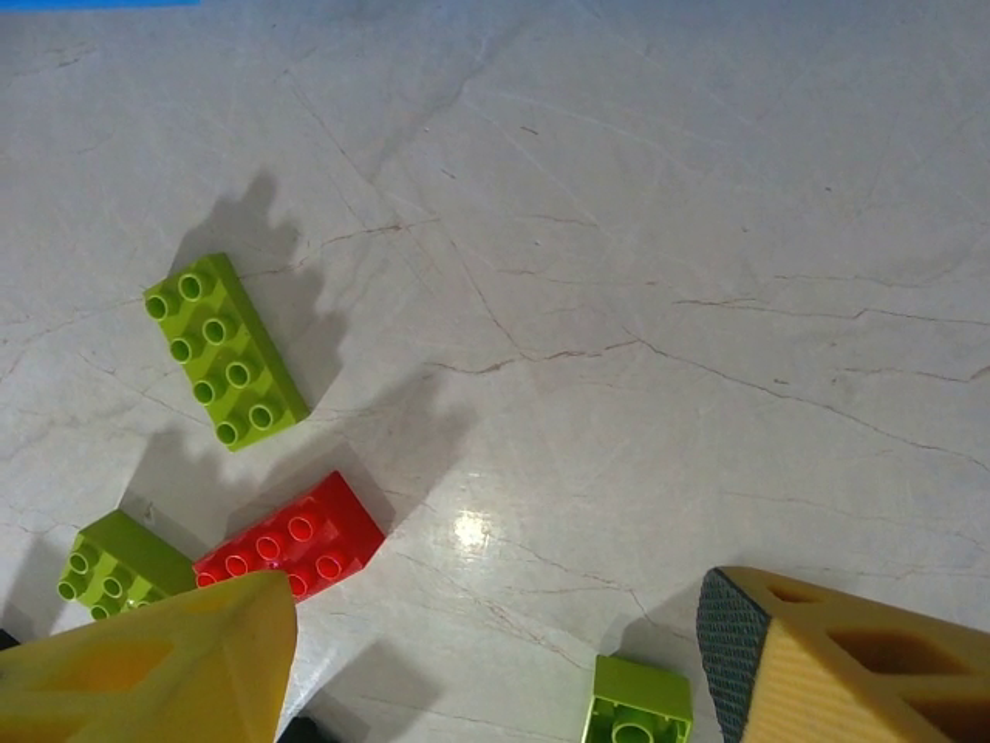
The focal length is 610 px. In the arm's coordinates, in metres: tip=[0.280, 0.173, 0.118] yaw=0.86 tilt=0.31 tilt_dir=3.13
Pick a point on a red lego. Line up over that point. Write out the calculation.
Red lego: pixel (320, 537)
Spot straight below the gripper: (563, 411)
Error right in the picture: about -0.080 m
Error up in the picture: about -0.044 m
Picture right, in the arm's axes = (cos(yaw), sin(yaw)) = (cos(0.86), sin(0.86)) = (0.652, 0.758)
Picture up, in the arm's axes = (-sin(yaw), cos(yaw)) = (-0.758, 0.652)
Move = error right * picture right + error up * picture up = -0.080 * (0.652, 0.758) + (-0.044) * (-0.758, 0.652) = (-0.019, -0.089) m
New position = tip + move = (0.280, 0.173) + (-0.019, -0.089) = (0.261, 0.084) m
Length of the move = sqrt((-0.019)^2 + (-0.089)^2) = 0.091 m
Lined up already (within 0.02 m)? 0.091 >= 0.02, so no
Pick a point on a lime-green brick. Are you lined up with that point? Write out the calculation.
Lime-green brick: pixel (115, 553)
Spot straight below the gripper: (563, 411)
Error right in the picture: about -0.169 m
Error up in the picture: about -0.061 m
Picture right, in the arm's axes = (cos(yaw), sin(yaw)) = (cos(0.86), sin(0.86)) = (0.652, 0.758)
Picture up, in the arm's axes = (-sin(yaw), cos(yaw)) = (-0.758, 0.652)
Move = error right * picture right + error up * picture up = -0.169 * (0.652, 0.758) + (-0.061) * (-0.758, 0.652) = (-0.064, -0.168) m
New position = tip + move = (0.280, 0.173) + (-0.064, -0.168) = (0.216, 0.005) m
Length of the move = sqrt((-0.064)^2 + (-0.168)^2) = 0.180 m
Lined up (within 0.02 m)? 0.180 >= 0.02, so no
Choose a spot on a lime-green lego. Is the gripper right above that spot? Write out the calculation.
Lime-green lego: pixel (204, 313)
Spot straight below the gripper: (563, 411)
Error right in the picture: about -0.120 m
Error up in the picture: about 0.031 m
Picture right, in the arm's axes = (cos(yaw), sin(yaw)) = (cos(0.86), sin(0.86)) = (0.652, 0.758)
Picture up, in the arm's axes = (-sin(yaw), cos(yaw)) = (-0.758, 0.652)
Move = error right * picture right + error up * picture up = -0.120 * (0.652, 0.758) + 0.031 * (-0.758, 0.652) = (-0.102, -0.071) m
New position = tip + move = (0.280, 0.173) + (-0.102, -0.071) = (0.178, 0.102) m
Length of the move = sqrt((-0.102)^2 + (-0.071)^2) = 0.124 m
Lined up (within 0.02 m)? 0.124 >= 0.02, so no
